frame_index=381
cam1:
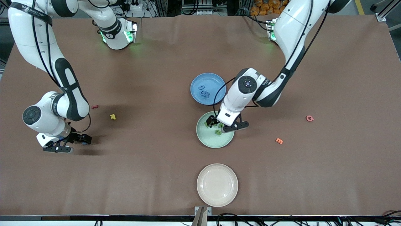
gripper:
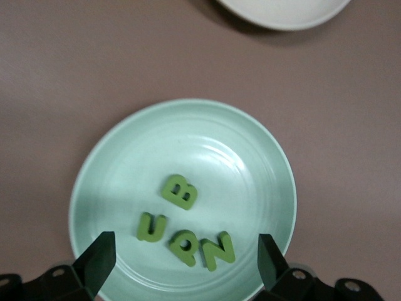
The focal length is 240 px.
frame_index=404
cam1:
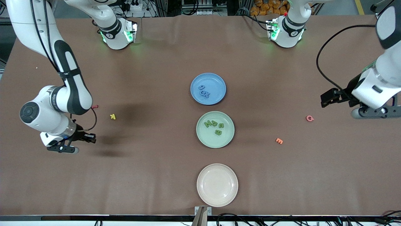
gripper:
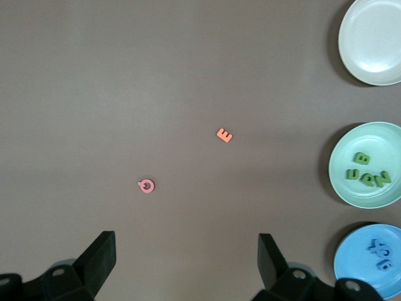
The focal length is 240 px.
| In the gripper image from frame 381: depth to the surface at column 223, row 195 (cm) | 24 |
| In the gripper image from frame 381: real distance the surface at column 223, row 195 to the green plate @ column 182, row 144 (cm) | 6 |
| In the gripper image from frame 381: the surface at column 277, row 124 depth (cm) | 25 |
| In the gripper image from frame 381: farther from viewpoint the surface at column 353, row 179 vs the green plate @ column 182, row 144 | surface at column 353, row 179 |
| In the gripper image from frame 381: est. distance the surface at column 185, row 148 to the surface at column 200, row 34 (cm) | 11 |
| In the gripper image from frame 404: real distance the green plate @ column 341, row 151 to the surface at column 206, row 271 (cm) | 44 |
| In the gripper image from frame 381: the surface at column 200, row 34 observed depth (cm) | 22 |
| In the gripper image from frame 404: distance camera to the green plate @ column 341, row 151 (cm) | 55 |
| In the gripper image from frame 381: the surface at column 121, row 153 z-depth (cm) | 20 |
